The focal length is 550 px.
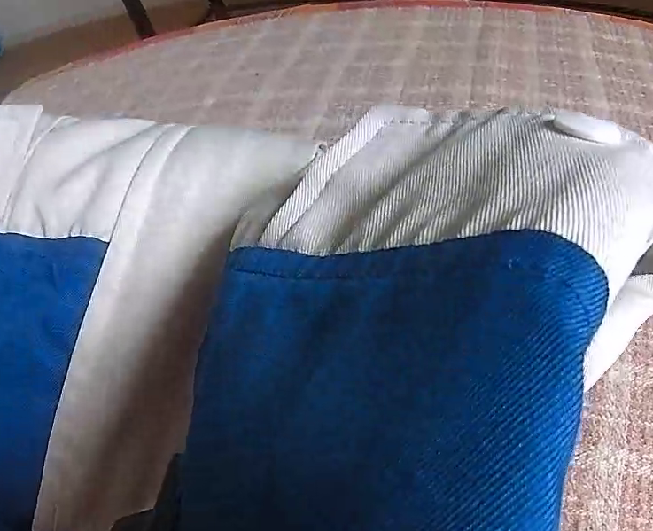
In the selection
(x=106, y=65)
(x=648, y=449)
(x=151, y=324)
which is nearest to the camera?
(x=151, y=324)

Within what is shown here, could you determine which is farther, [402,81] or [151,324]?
[402,81]

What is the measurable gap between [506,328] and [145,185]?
116 millimetres

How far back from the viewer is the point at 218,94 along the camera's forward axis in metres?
0.412

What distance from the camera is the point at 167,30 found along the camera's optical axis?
1309 mm

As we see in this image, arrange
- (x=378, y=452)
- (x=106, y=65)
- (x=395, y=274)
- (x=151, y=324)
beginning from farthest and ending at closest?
(x=106, y=65) > (x=151, y=324) > (x=395, y=274) > (x=378, y=452)

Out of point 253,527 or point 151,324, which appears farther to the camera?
point 151,324

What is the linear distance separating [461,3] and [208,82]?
0.236 m

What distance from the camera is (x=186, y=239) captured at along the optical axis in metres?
0.155

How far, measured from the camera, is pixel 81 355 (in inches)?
5.68

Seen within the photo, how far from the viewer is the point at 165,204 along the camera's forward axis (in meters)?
0.157

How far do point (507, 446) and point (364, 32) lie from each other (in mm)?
424

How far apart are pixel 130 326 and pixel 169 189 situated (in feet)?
0.140

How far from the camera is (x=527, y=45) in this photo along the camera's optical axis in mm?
378

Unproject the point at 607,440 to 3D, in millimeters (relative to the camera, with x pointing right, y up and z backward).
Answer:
(111, -64, -185)

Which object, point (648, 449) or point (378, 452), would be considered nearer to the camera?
point (378, 452)

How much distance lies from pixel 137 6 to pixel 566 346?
113.8 cm

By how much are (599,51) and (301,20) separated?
0.864ft

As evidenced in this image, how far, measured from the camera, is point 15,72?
5.017 ft

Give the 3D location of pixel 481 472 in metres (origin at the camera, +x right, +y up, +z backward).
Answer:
(0.022, -0.028, -0.069)

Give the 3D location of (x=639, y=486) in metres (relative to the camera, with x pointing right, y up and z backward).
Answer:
(0.122, -0.078, -0.170)

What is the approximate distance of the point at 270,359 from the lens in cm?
10.3

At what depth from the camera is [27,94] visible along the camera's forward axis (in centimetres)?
58.6
